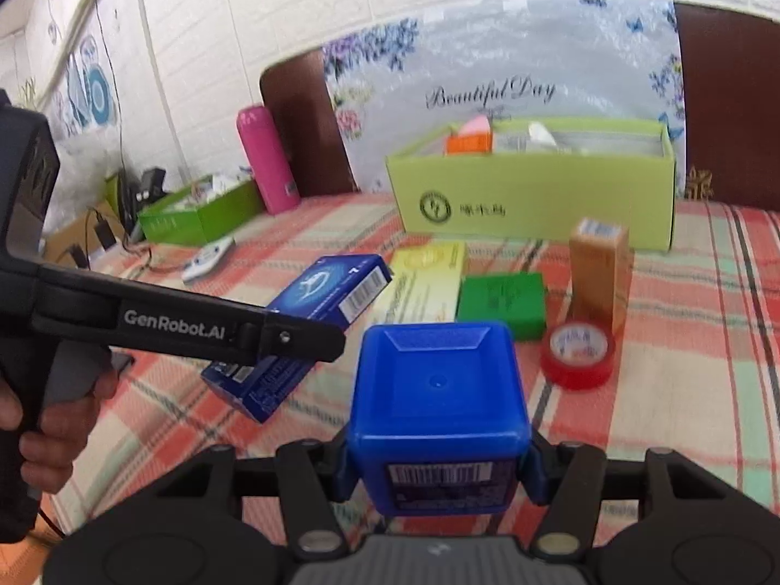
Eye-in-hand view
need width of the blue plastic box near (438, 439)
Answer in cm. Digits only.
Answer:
4.7
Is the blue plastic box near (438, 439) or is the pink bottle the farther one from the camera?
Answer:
pink bottle
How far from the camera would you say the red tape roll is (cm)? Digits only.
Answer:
22.9
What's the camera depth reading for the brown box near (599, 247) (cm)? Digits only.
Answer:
21.1
